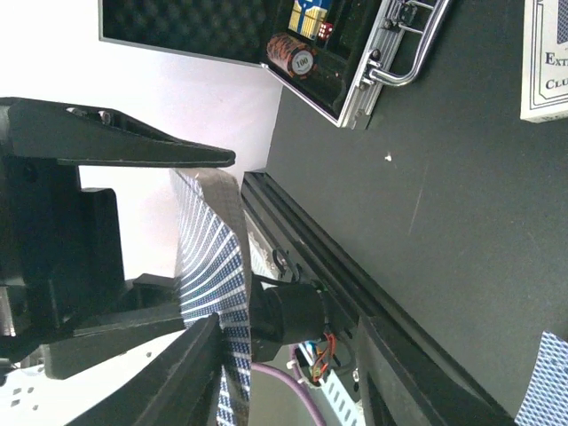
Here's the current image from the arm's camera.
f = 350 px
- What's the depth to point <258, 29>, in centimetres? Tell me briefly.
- The range from the camera to point <258, 29> is 46 centimetres.
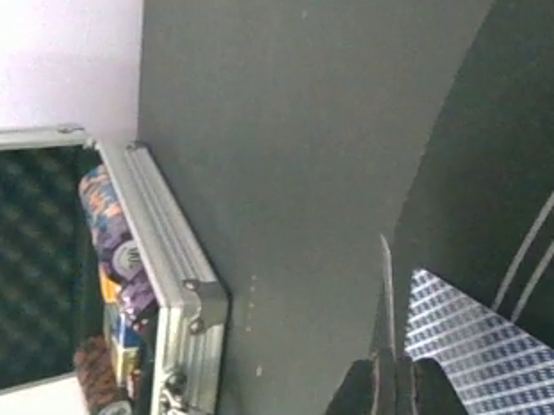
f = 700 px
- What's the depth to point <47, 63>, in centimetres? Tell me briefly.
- The range from the camera to point <47, 63> is 58 centimetres.
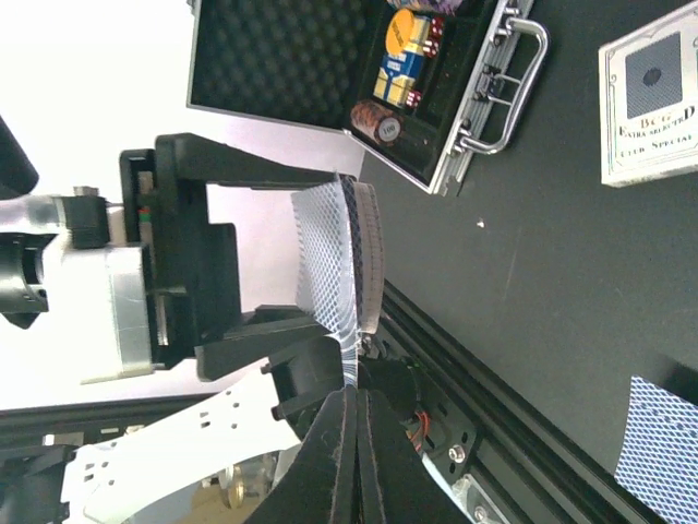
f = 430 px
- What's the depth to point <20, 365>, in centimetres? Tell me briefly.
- The range from the camera to point <20, 365> is 61 centimetres.
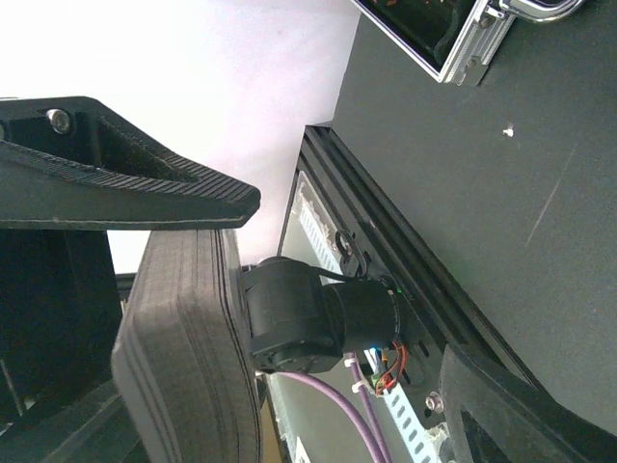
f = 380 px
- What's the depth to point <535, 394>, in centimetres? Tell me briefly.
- The range from the camera to point <535, 394> is 6 centimetres.
